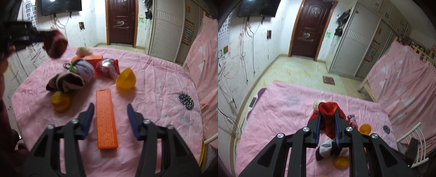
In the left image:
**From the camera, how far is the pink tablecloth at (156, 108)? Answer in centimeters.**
I'd estimate 13.1 cm.

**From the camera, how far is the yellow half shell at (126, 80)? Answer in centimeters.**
I'd estimate 15.4 cm.

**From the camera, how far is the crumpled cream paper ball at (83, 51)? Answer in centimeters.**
I'd estimate 22.5 cm.

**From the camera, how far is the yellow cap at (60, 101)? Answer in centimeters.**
I'd estimate 12.3 cm.

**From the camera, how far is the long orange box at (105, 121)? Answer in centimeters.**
I'd estimate 10.0 cm.

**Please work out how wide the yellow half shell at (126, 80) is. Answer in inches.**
That'd be about 1.5 in.

